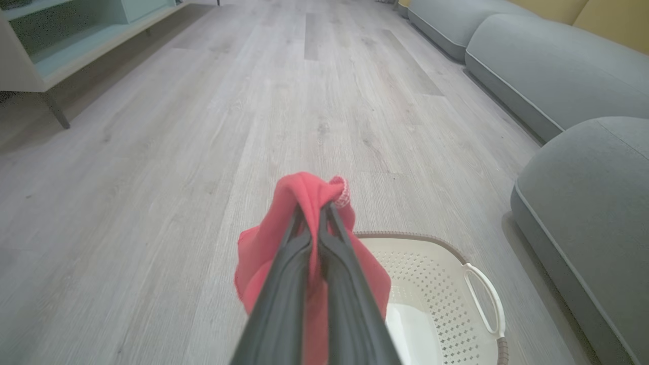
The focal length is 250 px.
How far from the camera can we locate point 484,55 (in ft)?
4.581

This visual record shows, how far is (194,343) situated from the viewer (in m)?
0.436

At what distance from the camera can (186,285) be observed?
507mm

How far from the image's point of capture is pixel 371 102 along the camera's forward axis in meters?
1.169

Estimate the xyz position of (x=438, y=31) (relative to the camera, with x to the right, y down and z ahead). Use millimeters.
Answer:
(906, -1107, 1885)

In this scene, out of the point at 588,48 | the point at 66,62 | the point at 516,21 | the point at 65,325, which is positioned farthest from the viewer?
the point at 516,21

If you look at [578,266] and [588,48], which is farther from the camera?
[588,48]

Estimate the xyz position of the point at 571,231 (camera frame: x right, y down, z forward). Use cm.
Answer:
(51.6, 12.0, 48.6)

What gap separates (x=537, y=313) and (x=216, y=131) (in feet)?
3.426

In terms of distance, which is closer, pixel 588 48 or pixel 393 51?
pixel 588 48

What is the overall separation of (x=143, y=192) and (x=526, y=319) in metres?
0.983

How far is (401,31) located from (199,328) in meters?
2.585

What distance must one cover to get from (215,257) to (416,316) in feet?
1.468

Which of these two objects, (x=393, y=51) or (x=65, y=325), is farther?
(x=393, y=51)

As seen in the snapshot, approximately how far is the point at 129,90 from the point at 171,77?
186mm

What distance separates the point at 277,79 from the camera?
4.078ft

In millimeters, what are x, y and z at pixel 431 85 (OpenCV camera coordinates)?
(625, -508, 1401)

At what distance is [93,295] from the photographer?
0.473 m

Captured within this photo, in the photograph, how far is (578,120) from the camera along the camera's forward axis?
2.797 ft

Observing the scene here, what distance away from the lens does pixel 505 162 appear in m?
0.922

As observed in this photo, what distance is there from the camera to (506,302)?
1.764ft

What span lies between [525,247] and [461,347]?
0.413 meters

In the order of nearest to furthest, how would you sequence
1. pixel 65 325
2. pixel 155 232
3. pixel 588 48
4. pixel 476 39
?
pixel 65 325 < pixel 155 232 < pixel 588 48 < pixel 476 39
